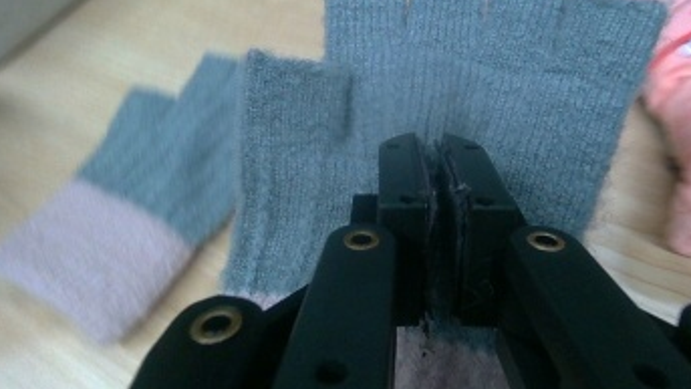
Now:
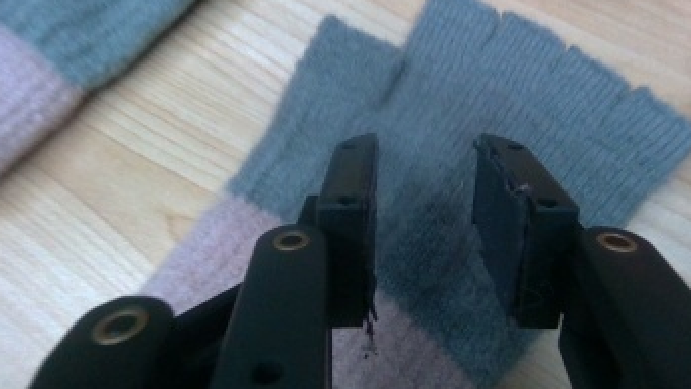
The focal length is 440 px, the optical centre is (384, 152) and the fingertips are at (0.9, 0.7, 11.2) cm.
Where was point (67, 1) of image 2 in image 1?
[181, 183]
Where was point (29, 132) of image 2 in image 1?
[164, 282]
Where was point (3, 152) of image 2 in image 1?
[149, 299]
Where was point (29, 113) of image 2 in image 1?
[164, 270]
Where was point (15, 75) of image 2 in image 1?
[154, 243]
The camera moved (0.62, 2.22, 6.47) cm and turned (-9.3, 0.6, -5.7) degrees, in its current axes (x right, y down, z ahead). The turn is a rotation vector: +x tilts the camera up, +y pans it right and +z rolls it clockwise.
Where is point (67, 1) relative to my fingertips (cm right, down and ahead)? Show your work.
In image 1: (181, 183)
Lens distortion: small
Without the rotation = (181, 183) rotated by (9.3, -0.6, 5.7) degrees = (176, 91)
Disparity in x = 176 - 67 = 109 px
Pixels from centre = 176 - 384 = -208 px
Depth = (focal length * move right - pixels from centre * move ahead) / disparity = (440 * 0.62 - (-208) * 6.47) / 109 = (272.8 - (-1345.76)) / 109 = 1618.56 / 109 = 14.8 cm
Right of the camera: about -10.8 cm
Down from the camera: about -5.2 cm
From the fingertips = (right, down, depth) - fingertips = (-10.8, -5.2, 14.8) - (0.9, 0.7, 11.2) = (-11.7, -5.9, 3.6) cm
Between the fingers? no
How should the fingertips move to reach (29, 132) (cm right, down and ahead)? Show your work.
In image 1: (164, 282)
Lens distortion: small
Without the rotation = (164, 282) rotated by (9.3, -0.6, 5.7) degrees = (157, 186)
Disparity in x = 157 - 29 = 128 px
Pixels from centre = 157 - 384 = -227 px
Depth = (focal length * move right - pixels from centre * move ahead) / disparity = (440 * 0.62 - (-227) * 6.47) / 128 = (272.8 - (-1468.69)) / 128 = 1741.49 / 128 = 13.6 cm
Right of the camera = (x - centre x) * depth / focal length = (29 - 384) * 13.6 / 440 = -11.0 cm
Down from the camera = (y - centre y) * depth / focal length = (132 - 152) * 13.6 / 440 = -0.6 cm
From the fingertips = (right, down, depth) - fingertips = (-11.0, -0.6, 13.6) - (0.9, 0.7, 11.2) = (-11.9, -1.3, 2.4) cm
Between the fingers? no
